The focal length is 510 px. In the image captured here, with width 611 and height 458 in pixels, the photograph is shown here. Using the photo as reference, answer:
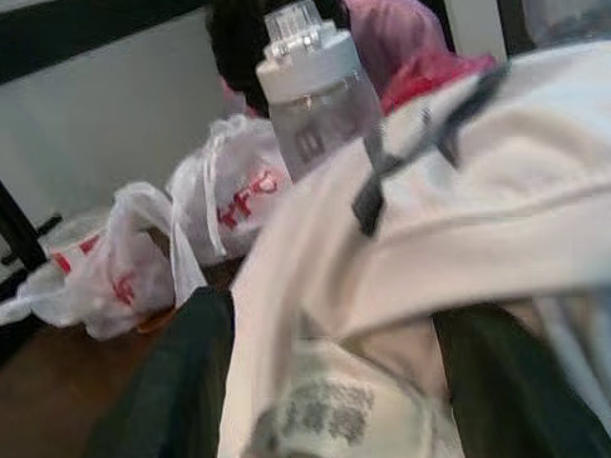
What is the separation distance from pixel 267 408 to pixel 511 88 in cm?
8.8

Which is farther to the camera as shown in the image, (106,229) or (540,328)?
(106,229)

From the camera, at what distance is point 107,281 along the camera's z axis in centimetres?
54.2

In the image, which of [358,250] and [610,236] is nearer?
[610,236]

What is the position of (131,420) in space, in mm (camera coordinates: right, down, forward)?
(-22, 25, 65)

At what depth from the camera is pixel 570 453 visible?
65mm

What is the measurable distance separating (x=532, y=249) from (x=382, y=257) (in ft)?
0.10

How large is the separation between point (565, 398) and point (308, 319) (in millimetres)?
59

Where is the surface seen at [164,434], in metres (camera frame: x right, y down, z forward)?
(-0.018, 0.026, 0.064)

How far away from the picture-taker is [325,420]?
10.2 centimetres

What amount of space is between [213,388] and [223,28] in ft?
2.35

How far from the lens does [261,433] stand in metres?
0.11

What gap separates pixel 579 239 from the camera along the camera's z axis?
0.269 ft

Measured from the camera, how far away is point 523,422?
72 millimetres

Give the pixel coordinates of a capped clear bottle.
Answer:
[315,87]

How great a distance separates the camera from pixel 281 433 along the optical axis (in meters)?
0.11

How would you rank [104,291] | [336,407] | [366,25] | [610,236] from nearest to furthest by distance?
[610,236] → [336,407] → [104,291] → [366,25]

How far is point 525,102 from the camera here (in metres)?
0.11
